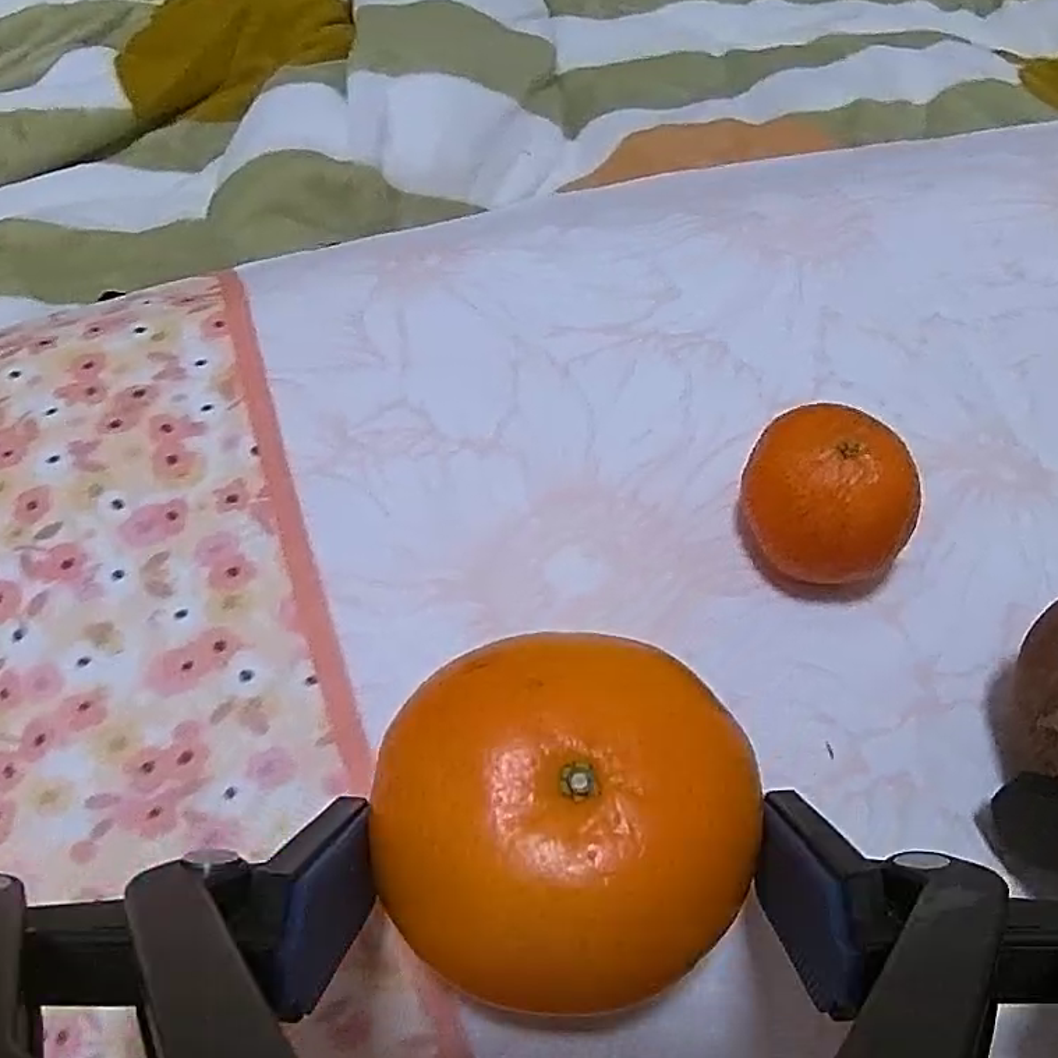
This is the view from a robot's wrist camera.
Could you tell me whether the big orange located at (568, 821) would fit into a gap 40 millimeters wide? (yes/no)
No.
What's the distance to the big orange located at (568, 821) from the camera position?
~130 millimeters.
